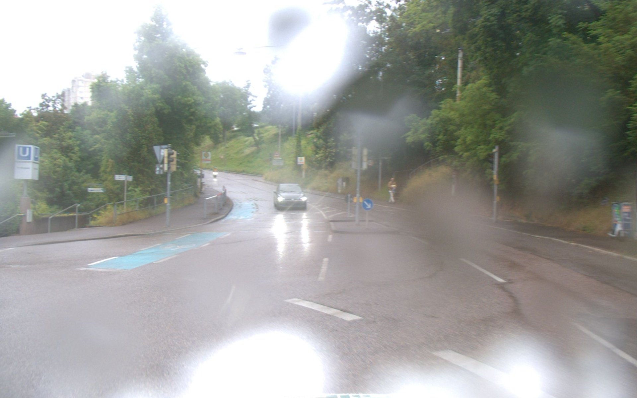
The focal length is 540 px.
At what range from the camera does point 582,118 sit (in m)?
16.4

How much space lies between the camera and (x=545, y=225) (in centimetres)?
2150

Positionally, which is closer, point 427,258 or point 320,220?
point 427,258

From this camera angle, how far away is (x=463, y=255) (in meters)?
12.7

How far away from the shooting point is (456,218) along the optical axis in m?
26.0

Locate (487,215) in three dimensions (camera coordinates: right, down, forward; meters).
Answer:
(8.12, 0.92, 26.57)

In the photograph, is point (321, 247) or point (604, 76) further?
point (604, 76)

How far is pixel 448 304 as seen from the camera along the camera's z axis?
298 inches

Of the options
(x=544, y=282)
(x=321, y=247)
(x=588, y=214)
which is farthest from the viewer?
(x=588, y=214)

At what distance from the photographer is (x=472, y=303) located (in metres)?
7.51

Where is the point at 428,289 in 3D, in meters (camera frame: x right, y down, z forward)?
(1.68, 1.43, 8.57)

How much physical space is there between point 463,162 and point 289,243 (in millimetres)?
18053

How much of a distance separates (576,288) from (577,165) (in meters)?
14.5

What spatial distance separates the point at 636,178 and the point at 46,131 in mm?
77406

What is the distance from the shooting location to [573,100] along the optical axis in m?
15.1

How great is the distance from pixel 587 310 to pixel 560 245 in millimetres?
8864

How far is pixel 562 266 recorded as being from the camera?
37.1 ft

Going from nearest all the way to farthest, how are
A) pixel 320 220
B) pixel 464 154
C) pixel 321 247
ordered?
pixel 321 247
pixel 320 220
pixel 464 154

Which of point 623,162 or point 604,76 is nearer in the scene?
point 604,76

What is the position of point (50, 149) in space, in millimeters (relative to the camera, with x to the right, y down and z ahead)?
(-35561, -5749, 69646)

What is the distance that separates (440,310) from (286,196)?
80.7ft

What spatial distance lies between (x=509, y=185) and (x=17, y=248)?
69.9ft

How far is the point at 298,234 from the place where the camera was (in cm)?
1776
